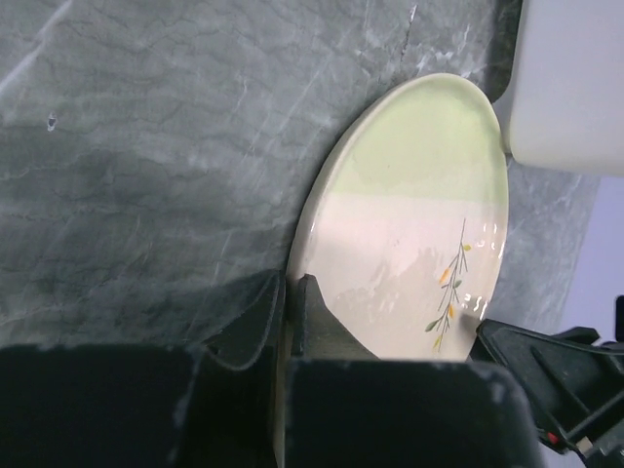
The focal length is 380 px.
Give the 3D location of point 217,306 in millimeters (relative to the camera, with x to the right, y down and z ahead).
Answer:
(-33, 25, 137)

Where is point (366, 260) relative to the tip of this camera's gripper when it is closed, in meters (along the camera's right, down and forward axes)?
(0.033, -0.006, 0.036)

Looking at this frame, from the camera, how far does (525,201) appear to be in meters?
0.359

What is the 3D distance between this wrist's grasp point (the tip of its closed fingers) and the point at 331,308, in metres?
0.033

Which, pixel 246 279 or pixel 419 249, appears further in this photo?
pixel 419 249

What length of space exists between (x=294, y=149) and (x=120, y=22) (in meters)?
0.069

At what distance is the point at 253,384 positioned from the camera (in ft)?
0.166

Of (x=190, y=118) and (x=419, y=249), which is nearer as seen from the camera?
(x=190, y=118)

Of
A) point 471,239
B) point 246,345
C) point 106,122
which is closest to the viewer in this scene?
point 246,345

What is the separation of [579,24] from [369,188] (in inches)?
5.89

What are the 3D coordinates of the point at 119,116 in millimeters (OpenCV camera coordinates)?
(-51, -32, 102)

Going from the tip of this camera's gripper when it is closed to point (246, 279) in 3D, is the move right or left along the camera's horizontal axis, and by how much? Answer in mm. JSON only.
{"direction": "left", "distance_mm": 18}

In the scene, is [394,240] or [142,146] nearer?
[142,146]

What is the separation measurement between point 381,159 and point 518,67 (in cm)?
12.4

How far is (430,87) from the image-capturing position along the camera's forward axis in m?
0.187

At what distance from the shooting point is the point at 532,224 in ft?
1.291

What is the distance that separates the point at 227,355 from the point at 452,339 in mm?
242

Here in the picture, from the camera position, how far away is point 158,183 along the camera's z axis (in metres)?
0.113

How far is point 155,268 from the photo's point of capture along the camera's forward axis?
118mm

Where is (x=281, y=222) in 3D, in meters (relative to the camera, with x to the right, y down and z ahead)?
(-0.011, -0.005, 0.150)

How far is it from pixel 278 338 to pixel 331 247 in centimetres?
8.2

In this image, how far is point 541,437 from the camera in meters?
0.252

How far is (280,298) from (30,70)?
0.084 m

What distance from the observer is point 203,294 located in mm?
132

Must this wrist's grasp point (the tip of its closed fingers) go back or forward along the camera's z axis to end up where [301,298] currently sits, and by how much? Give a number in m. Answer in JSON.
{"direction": "back", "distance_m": 0.036}

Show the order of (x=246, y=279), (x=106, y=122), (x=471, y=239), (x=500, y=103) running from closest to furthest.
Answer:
1. (x=106, y=122)
2. (x=246, y=279)
3. (x=500, y=103)
4. (x=471, y=239)

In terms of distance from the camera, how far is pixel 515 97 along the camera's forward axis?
0.753 feet
